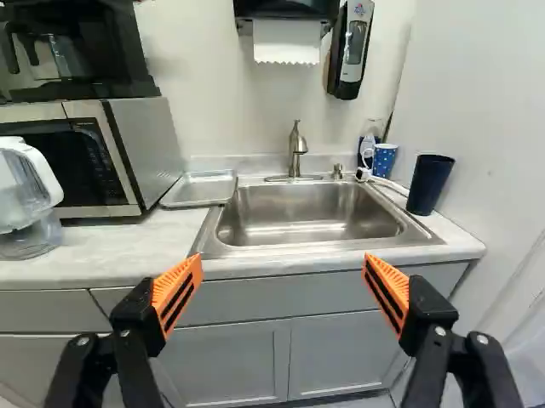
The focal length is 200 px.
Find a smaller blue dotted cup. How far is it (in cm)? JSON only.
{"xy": [384, 160], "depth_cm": 81.8}
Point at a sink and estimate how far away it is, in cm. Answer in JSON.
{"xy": [306, 214], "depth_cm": 91.3}
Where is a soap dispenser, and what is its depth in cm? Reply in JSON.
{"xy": [349, 52], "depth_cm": 70.0}
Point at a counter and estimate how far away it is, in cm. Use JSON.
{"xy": [137, 246], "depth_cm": 50.6}
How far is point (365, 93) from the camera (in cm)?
85.0
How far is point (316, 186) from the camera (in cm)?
87.1
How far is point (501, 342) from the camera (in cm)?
45.8
